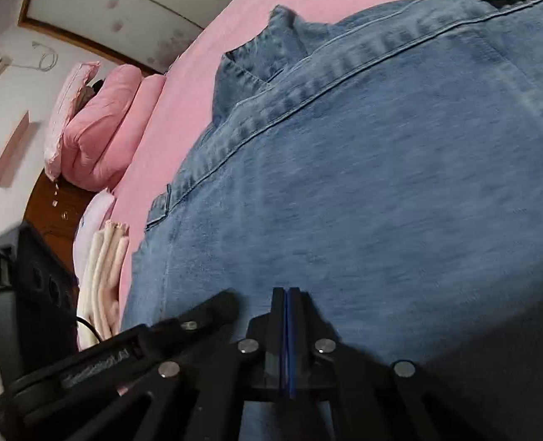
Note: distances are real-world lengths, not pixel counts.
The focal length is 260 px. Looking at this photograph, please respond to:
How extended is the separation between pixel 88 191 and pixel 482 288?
60.88 inches

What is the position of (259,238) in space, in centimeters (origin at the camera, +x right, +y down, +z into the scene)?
(-0.8, 1.2, 16.9)

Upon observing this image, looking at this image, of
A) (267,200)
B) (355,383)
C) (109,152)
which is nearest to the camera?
(355,383)

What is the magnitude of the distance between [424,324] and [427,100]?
4.24 inches

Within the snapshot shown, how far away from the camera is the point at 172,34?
151.7cm

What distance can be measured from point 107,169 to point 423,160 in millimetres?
1244

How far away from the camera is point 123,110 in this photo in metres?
0.963

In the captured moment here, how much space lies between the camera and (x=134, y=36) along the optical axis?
1466 millimetres

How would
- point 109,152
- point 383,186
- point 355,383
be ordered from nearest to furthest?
point 355,383
point 383,186
point 109,152

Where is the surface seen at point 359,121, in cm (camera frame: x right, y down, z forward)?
(5.0, -5.8, 13.4)

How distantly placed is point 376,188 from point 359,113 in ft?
0.167

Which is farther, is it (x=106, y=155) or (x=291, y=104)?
(x=106, y=155)

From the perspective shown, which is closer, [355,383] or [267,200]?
[355,383]

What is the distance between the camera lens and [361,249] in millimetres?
114

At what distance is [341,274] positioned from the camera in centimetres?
11.7

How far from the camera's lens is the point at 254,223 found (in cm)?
17.6

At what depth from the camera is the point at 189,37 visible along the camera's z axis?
1562 millimetres

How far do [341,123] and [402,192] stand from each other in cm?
6.2

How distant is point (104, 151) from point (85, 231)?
0.398 metres

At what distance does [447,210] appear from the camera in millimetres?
88

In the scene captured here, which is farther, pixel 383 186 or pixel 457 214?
pixel 383 186

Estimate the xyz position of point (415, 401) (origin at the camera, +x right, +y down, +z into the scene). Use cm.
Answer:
(4.0, 5.1, 5.0)

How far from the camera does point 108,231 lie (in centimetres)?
46.5
